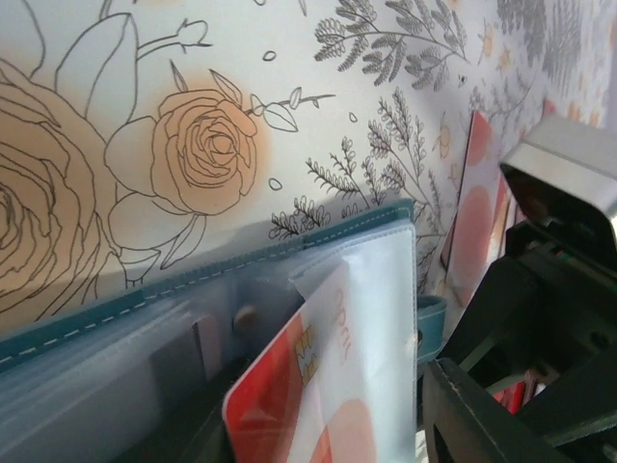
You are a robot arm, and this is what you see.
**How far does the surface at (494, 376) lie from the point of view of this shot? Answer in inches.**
7.1 in.

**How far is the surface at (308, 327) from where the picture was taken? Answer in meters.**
0.098 m.

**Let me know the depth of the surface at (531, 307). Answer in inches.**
6.4 in.

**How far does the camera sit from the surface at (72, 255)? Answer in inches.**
2.8 in.

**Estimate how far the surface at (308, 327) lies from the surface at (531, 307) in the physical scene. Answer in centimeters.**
11.1 cm.

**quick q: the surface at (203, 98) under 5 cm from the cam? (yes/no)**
No.

